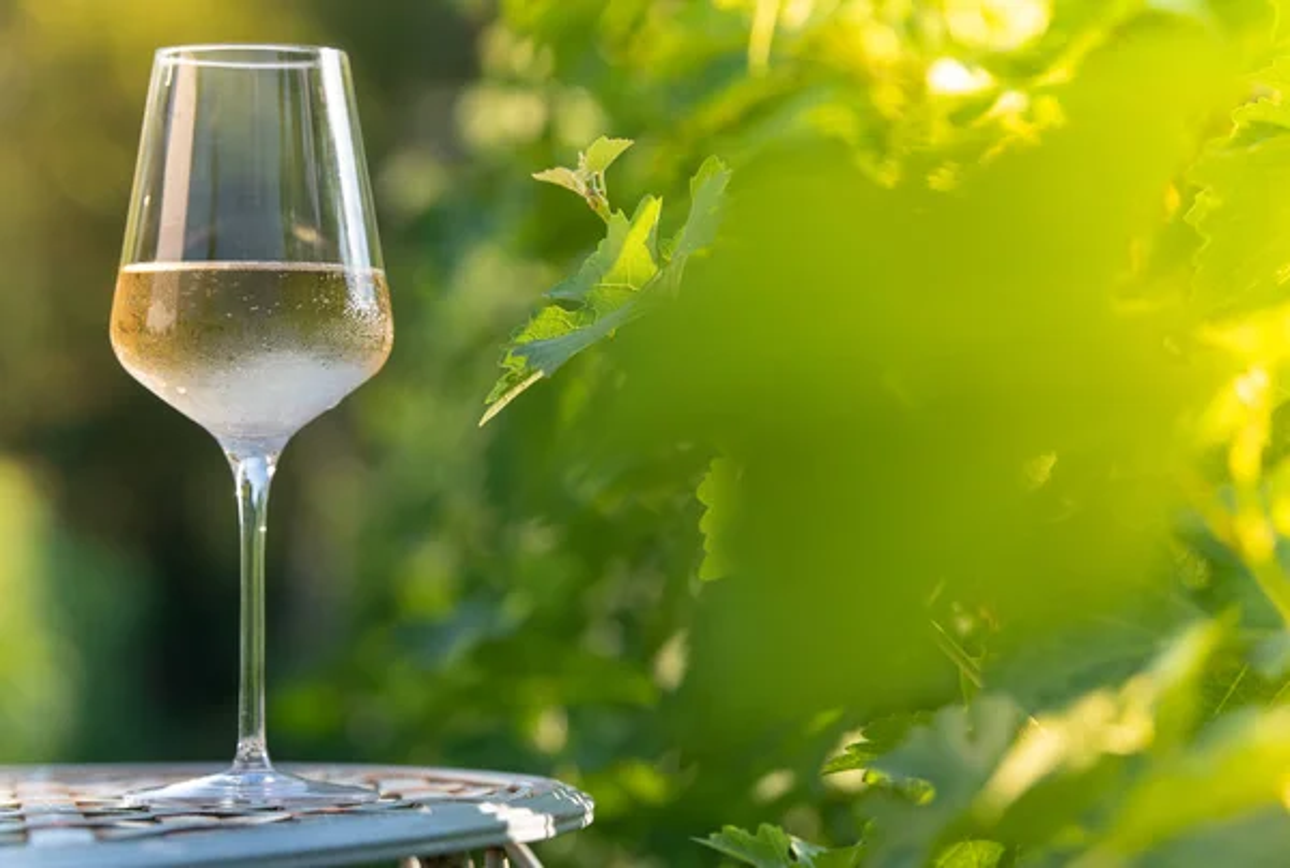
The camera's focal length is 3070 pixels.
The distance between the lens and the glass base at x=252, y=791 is 36 inches.
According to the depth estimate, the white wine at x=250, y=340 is 37 inches from the camera.
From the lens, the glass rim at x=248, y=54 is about 38 inches away.
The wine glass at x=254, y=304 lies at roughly 37 inches from the camera.
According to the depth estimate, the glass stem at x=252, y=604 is 38 inches from the camera.
